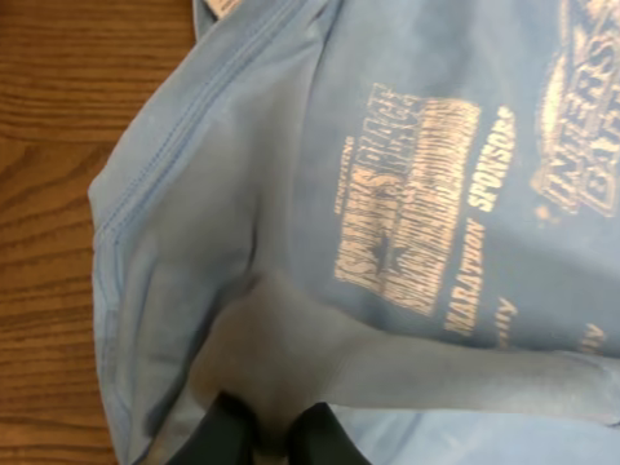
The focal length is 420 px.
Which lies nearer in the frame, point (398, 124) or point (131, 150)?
point (131, 150)

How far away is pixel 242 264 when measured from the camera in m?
0.185

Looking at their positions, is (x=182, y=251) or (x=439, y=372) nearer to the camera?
(x=182, y=251)

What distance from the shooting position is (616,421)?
0.203m

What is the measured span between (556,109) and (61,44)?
9.00 inches

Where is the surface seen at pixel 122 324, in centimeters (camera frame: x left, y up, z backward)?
(7.9, -3.9, -17.0)

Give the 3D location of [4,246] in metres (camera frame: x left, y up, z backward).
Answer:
(0.134, -0.006, -0.172)

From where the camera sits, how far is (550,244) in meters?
0.207

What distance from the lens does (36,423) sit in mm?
172

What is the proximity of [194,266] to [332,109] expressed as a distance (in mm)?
94

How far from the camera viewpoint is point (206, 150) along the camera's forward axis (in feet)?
0.576

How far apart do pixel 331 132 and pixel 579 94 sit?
4.67 inches

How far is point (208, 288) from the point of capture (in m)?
0.179

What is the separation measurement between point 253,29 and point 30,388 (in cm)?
18.1

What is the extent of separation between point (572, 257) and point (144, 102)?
211 millimetres

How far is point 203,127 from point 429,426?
165mm

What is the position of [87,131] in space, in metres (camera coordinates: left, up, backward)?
(0.098, 0.045, -0.177)

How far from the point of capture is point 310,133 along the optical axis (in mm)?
191

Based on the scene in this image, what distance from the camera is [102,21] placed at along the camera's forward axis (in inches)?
7.04

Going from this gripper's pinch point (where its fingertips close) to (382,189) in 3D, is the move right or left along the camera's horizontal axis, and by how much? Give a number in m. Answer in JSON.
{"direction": "right", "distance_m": 0.042}

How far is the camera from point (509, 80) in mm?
203

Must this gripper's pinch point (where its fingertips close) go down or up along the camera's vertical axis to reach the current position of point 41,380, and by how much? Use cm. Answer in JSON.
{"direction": "down", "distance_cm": 3.1}

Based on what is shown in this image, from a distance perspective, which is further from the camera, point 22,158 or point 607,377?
point 607,377

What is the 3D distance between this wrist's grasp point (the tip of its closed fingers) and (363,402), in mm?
103

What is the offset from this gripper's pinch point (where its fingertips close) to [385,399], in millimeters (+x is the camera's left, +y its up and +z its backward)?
(-42, -40, -93)
